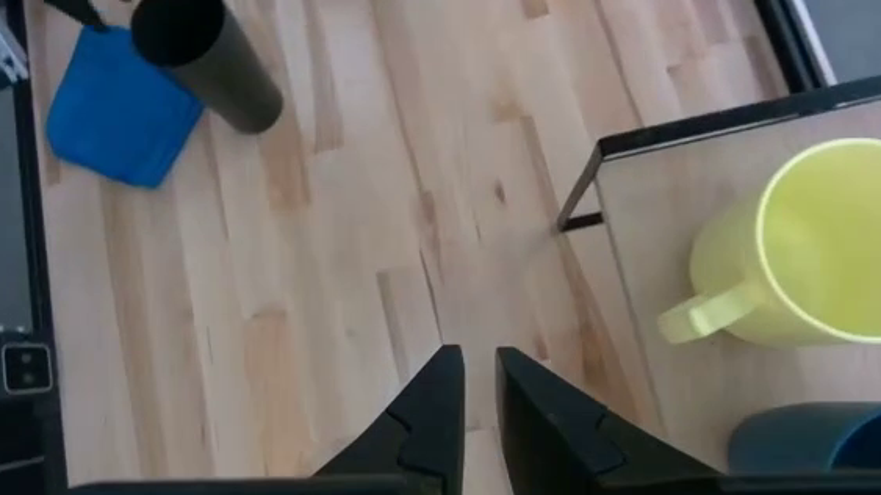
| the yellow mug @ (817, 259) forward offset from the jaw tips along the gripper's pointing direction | 7 inches |
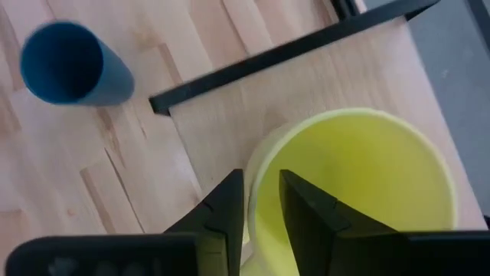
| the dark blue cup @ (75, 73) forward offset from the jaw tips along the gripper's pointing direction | 8 inches |
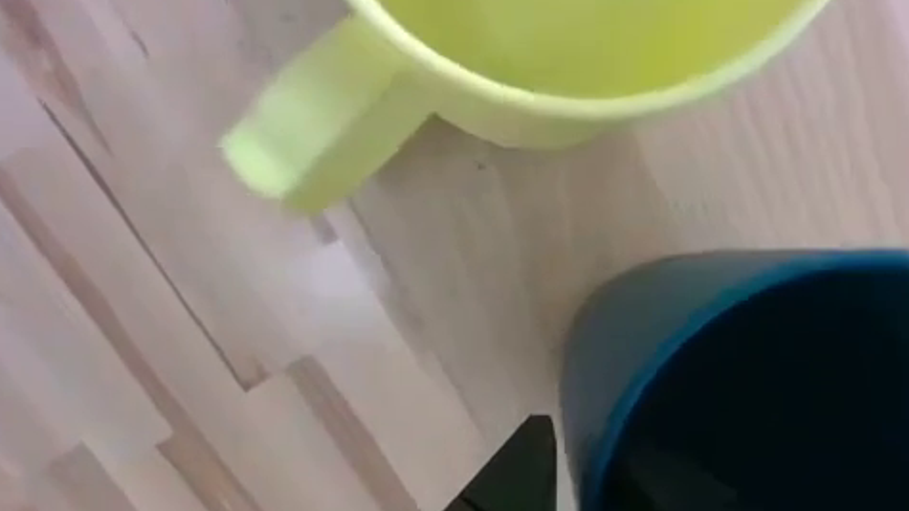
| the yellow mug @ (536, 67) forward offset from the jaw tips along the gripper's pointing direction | 4 inches |
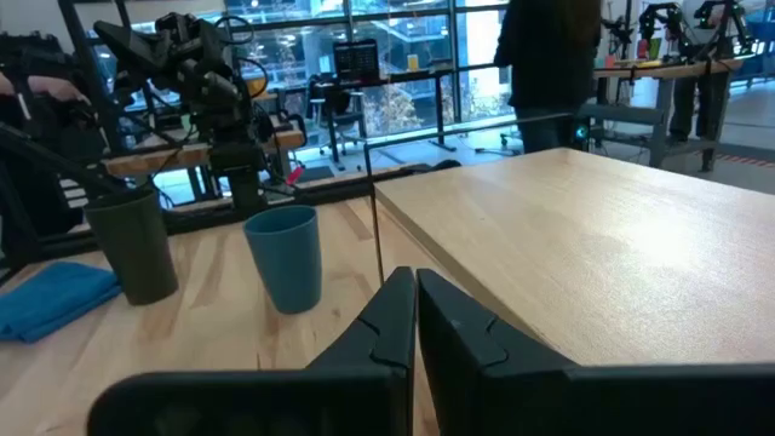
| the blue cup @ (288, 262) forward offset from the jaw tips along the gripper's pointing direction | 10 inches |
